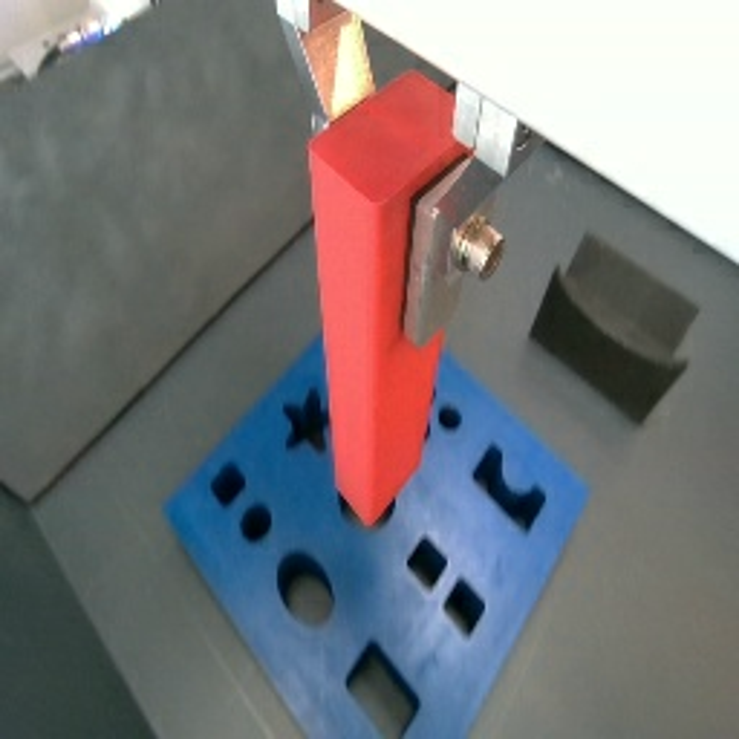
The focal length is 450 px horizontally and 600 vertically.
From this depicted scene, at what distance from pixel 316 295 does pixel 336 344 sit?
1.069 feet

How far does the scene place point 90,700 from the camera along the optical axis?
0.959 feet

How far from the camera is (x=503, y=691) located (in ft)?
1.074

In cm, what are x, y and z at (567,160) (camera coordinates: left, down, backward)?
(-26.7, -20.6, -58.1)

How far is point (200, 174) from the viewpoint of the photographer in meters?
0.445

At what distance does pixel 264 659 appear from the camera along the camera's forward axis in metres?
0.290

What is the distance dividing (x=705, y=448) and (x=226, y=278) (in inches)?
18.70

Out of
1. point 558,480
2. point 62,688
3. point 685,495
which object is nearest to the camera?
point 62,688

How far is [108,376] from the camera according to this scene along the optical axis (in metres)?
0.407

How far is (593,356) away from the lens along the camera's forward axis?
41.8 centimetres

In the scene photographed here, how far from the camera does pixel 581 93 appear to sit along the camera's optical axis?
6.8 cm

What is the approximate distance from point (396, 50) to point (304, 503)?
1.512 feet

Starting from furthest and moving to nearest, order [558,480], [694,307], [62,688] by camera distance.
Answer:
[694,307], [558,480], [62,688]

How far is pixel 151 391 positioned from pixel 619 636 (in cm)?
43.1

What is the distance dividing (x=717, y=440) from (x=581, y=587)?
182mm

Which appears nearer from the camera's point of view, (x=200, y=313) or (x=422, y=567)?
(x=422, y=567)

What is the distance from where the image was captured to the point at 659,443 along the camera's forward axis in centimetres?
41.1

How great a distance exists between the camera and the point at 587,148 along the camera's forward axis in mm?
71

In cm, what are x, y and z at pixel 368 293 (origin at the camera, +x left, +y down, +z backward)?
(-0.2, -1.7, -13.0)

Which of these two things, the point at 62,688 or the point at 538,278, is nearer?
the point at 62,688

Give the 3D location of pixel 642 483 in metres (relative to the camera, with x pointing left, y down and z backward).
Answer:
(-0.248, 0.074, -0.395)

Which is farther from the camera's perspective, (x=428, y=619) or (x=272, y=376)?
(x=272, y=376)

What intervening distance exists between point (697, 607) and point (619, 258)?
9.89 inches
